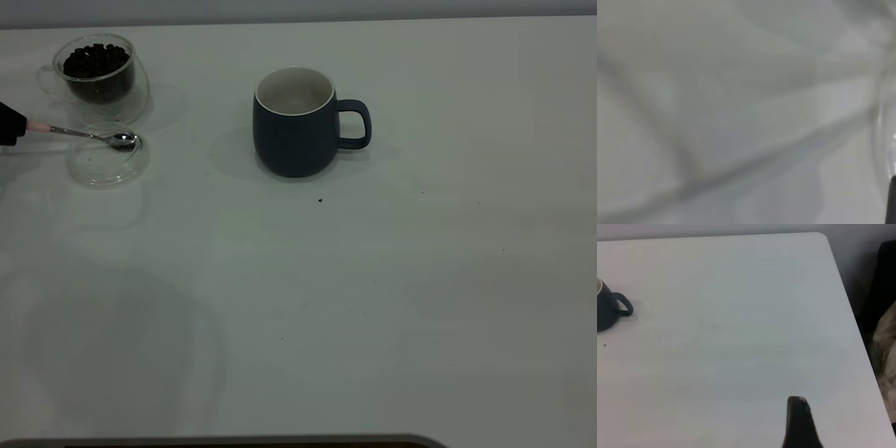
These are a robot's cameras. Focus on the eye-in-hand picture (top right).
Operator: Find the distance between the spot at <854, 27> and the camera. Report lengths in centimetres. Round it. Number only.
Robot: 18
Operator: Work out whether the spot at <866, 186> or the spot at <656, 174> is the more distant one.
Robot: spot at <866, 186>
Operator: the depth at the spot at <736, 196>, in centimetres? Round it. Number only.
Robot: 14
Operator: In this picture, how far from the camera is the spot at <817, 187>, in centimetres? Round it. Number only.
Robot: 16
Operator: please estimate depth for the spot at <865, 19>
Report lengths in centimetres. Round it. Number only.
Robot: 18
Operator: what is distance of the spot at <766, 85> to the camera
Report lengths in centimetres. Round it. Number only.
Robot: 15
